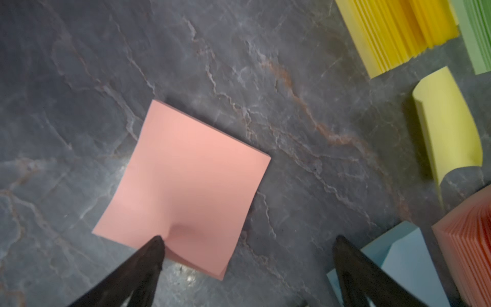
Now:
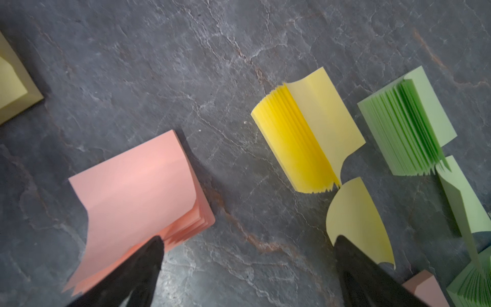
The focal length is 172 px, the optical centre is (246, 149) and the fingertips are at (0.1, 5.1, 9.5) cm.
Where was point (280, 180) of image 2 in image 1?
[354, 64]
